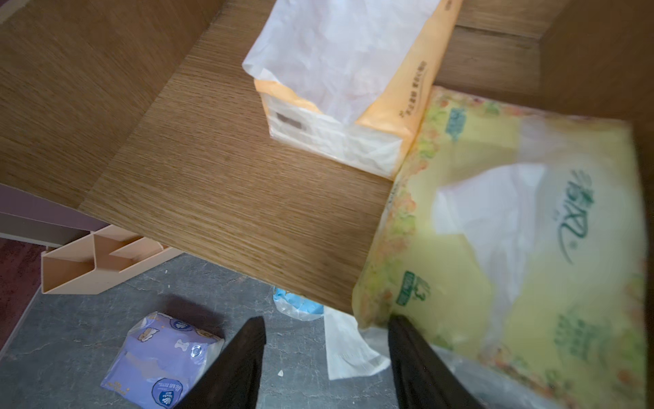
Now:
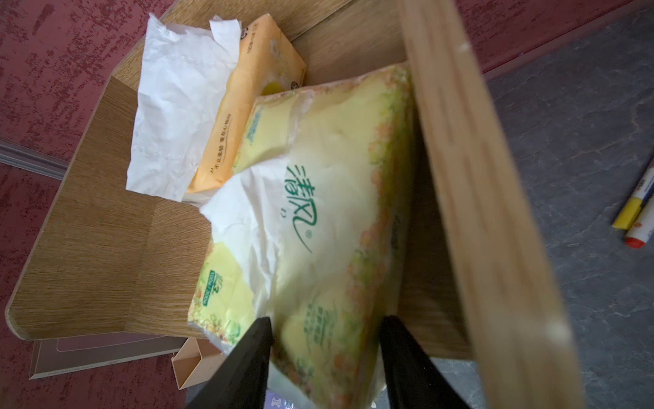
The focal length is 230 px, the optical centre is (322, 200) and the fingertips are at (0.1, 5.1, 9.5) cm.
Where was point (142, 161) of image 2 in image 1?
[291, 44]
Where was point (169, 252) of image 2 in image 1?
[190, 145]
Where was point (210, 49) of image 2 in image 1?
out of view
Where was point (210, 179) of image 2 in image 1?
[396, 123]
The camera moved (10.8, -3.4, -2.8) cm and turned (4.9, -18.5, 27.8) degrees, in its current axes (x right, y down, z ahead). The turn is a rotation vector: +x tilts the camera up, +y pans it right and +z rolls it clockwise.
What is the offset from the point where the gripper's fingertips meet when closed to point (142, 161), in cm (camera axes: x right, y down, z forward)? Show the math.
Same point in image 1: (291, 44)
Lens distortion: small
With the camera's turn undone = (291, 44) rotated by (-4.9, 18.5, -27.8) degrees = (303, 88)
Disparity in x = 303 - 142 = 161 px
Pixels from centre = 303 - 322 = -19 px
Depth = (focal length * move right - pixels from centre * move ahead) / disparity = (230 * 10.8 - (-19) * (-2.8)) / 161 = (2484 - 53.2) / 161 = 2430.8 / 161 = 15.1 cm
Right of the camera: about -11.9 cm
Down from the camera: about -2.4 cm
From the fingertips = (right, down, depth) - fingertips = (-11.9, -2.4, 15.1) - (0.1, 5.1, 9.5) = (-12.0, -7.5, 5.6) cm
Would closing now pinch that exact spot? no
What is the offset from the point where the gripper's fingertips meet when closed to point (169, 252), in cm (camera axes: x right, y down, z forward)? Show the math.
Same point in image 1: (190, 145)
Lens distortion: small
With the camera's turn undone = (190, 145) rotated by (-4.9, 18.5, -27.8) degrees = (270, 213)
Disparity in x = 270 - 169 = 101 px
Pixels from centre = 270 - 322 = -52 px
Depth = (focal length * move right - pixels from centre * move ahead) / disparity = (230 * 10.8 - (-52) * (-2.8)) / 101 = (2484 - 145.6) / 101 = 2338.4 / 101 = 23.2 cm
Right of the camera: about -15.6 cm
Down from the camera: about 4.9 cm
From the fingertips = (right, down, depth) - fingertips = (-15.6, 4.9, 23.2) - (0.1, 5.1, 9.5) = (-15.7, -0.2, 13.7) cm
Would closing now pinch that exact spot? no
